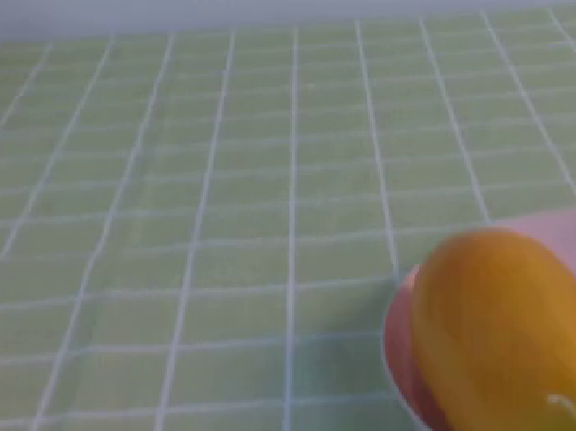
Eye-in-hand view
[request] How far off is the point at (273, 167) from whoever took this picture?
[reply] 552 millimetres
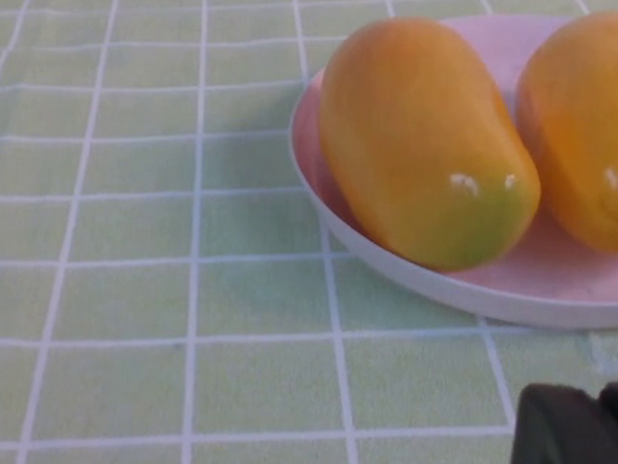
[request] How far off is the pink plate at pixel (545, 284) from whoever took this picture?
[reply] 306 millimetres
